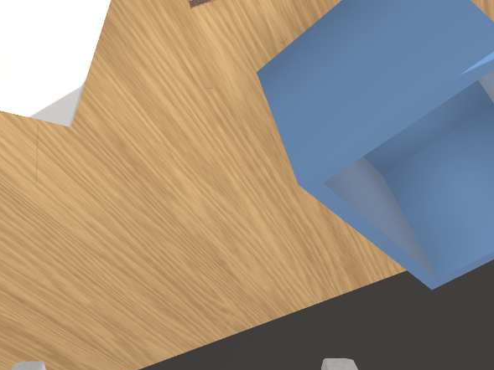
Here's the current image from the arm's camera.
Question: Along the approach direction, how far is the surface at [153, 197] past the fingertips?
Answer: 17.7 centimetres

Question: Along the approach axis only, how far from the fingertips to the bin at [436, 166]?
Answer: 17.0 centimetres

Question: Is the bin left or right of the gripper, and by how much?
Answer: Right: 14.3 centimetres

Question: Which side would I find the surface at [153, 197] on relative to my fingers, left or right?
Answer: Left

